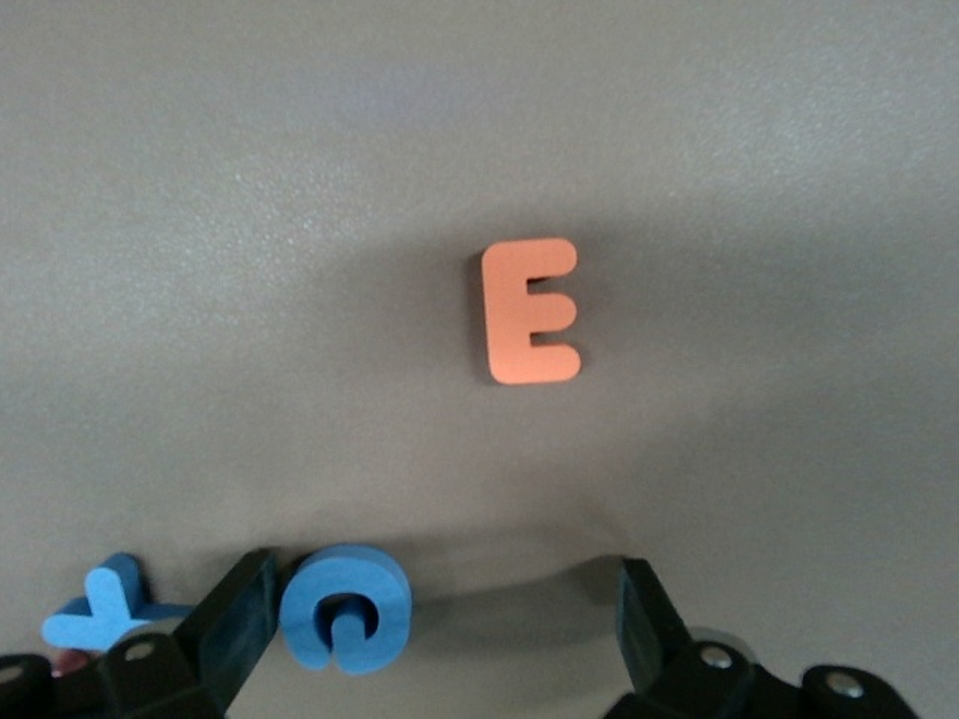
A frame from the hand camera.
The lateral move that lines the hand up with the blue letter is 2.3 centimeters left.
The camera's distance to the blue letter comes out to 14.2 centimeters.
